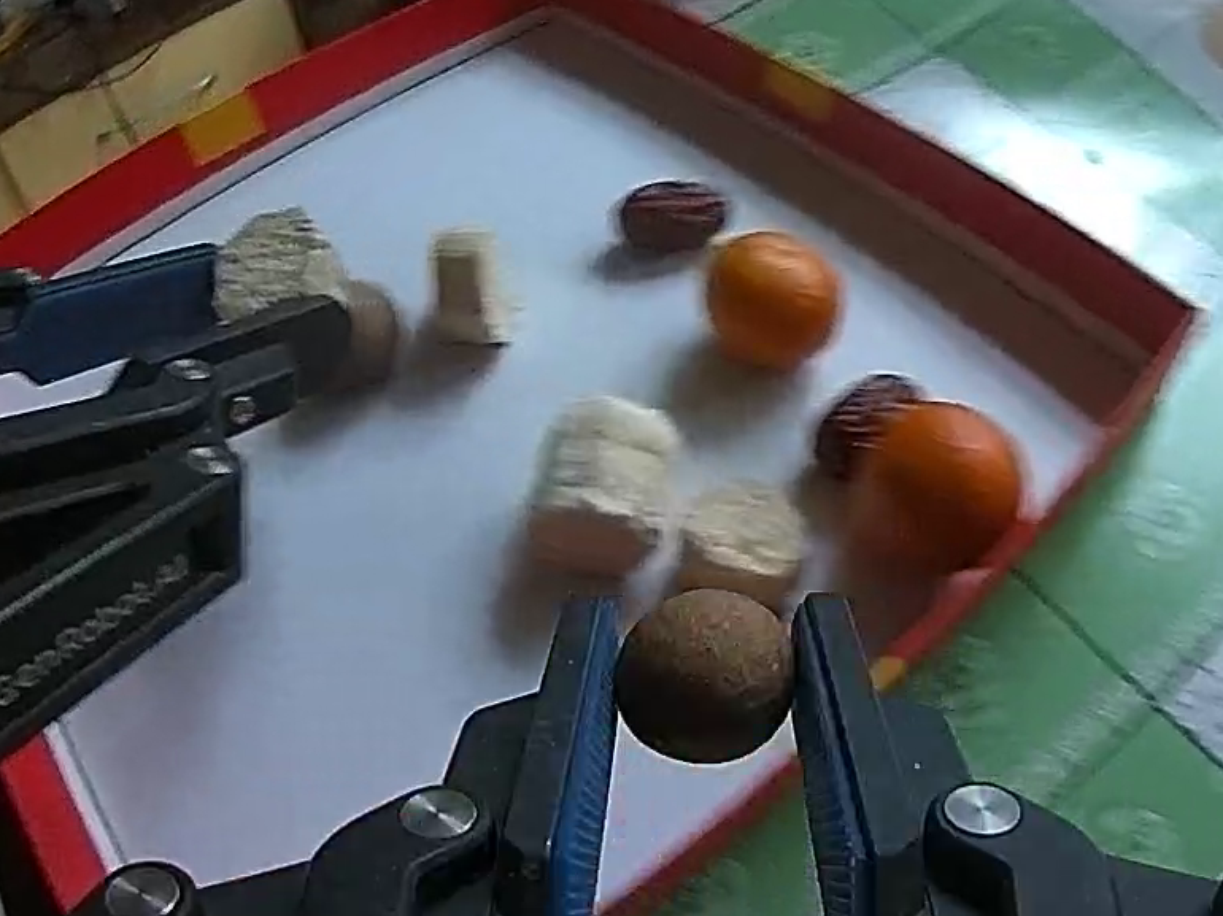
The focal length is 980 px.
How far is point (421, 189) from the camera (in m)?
0.290
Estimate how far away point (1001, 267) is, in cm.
25.5
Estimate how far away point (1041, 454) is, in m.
0.219
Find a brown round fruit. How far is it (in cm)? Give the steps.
Location: (707, 658)
Edges: (703, 591), (703, 762)
Size in pixels = 762 - 591 = 171 px
Physical size ~ 2.1 cm
Depth = focal length * physical size / size in pixels = 980 * 2.1 / 171 = 12.0 cm
